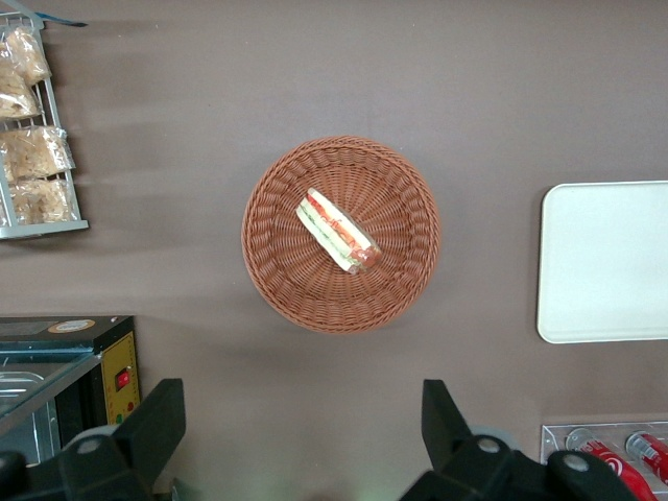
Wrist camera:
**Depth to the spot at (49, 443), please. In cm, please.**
52.0cm

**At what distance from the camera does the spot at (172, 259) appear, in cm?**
62.7cm

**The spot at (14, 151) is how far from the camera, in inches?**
21.3in

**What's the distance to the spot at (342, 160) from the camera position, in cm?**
58.1cm

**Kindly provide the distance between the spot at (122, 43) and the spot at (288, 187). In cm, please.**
31.2cm

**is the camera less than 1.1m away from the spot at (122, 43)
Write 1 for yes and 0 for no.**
1

